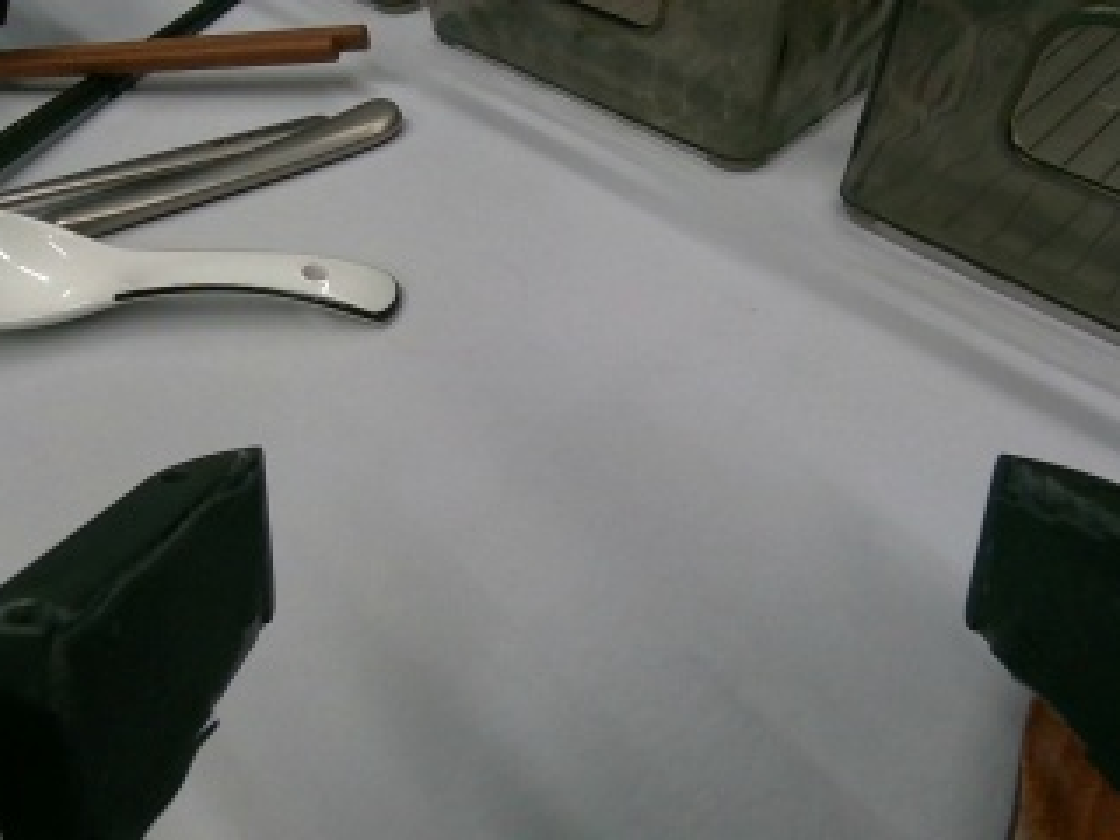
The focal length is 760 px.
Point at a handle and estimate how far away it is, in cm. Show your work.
Pixel: (334, 285)
Edge pixels: (119, 269), (401, 293)
Span in the image = √((401 - 119)² + (293 - 269)²) = 283 px
Real span ≈ 7.1 cm
Depth = focal length · real span / span in the image = 760 · 7.1 / 283 = 19.1 cm
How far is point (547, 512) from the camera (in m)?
0.153
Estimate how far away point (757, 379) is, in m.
0.172
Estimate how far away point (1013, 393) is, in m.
0.165
